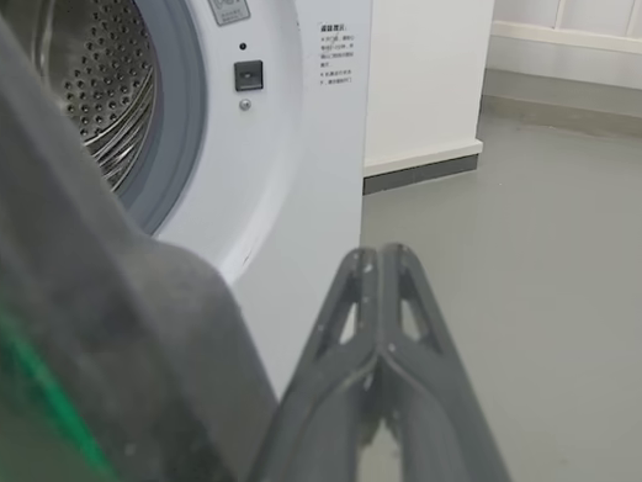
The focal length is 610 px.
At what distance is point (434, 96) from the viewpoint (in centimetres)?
127.7

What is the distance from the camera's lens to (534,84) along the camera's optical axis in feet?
5.869

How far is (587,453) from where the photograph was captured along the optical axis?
29.02 inches

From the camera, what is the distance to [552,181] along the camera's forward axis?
1.350 metres

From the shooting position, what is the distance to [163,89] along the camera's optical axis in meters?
0.444

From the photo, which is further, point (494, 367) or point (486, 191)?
point (486, 191)

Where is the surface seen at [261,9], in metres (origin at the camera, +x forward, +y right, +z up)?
(0.440, -0.043, 0.167)

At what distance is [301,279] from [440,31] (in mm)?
832

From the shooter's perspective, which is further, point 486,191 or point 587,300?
point 486,191

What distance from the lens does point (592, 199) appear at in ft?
4.198

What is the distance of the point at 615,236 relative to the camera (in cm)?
115.8

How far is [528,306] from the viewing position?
0.977 meters

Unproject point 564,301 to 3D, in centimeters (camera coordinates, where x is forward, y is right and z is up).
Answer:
(98.6, 41.0, -10.3)

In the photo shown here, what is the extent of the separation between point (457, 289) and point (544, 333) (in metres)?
0.164

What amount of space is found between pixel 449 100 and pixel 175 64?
0.964m

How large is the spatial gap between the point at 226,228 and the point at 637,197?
43.14 inches

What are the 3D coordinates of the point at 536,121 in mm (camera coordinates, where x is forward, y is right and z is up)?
(1645, 604, 337)

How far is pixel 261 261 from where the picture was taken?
529mm

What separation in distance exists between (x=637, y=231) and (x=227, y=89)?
101.4 centimetres

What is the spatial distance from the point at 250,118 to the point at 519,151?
116.0 cm
